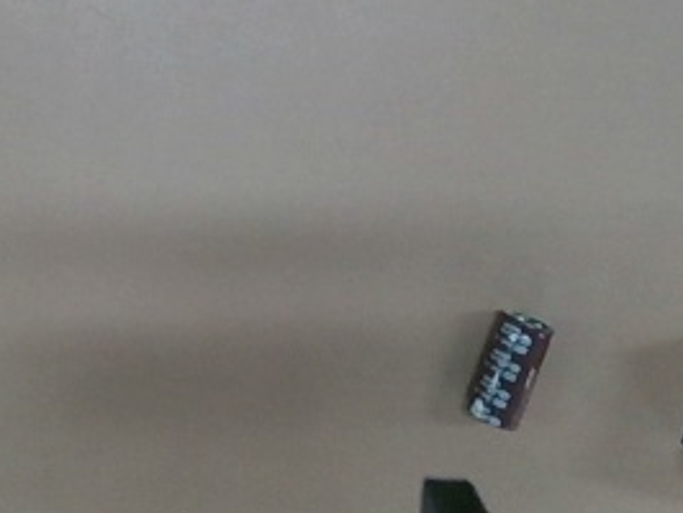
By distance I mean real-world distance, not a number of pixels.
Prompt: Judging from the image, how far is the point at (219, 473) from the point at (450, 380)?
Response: Approx. 14.5 centimeters.

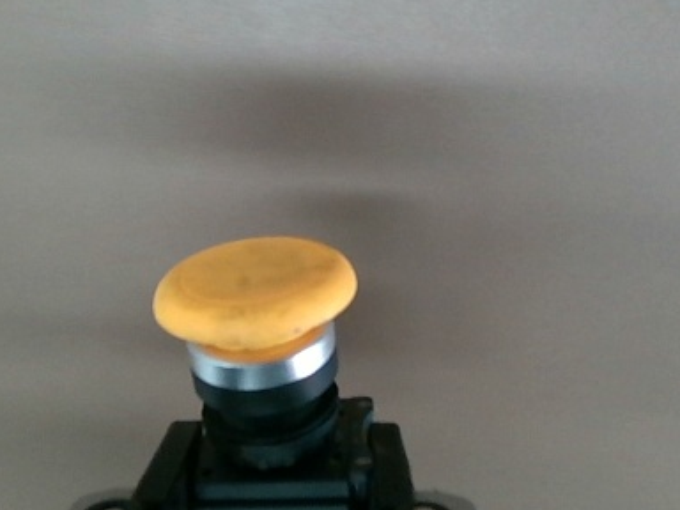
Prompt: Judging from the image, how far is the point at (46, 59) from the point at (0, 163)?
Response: Approx. 4.5 centimeters.

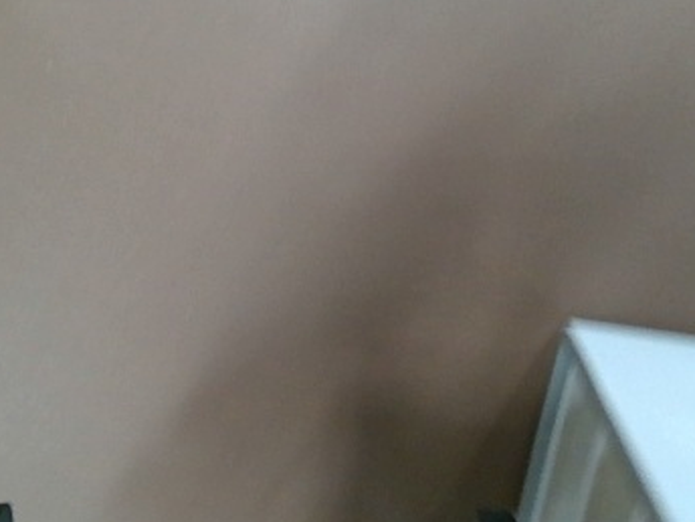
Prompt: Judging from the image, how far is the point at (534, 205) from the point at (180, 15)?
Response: Approx. 22.5 centimeters.

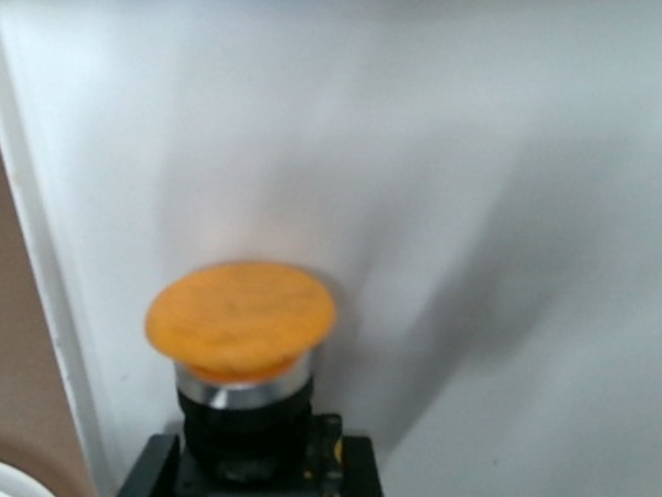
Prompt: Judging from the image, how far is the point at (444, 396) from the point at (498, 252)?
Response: Approx. 4.2 centimeters.

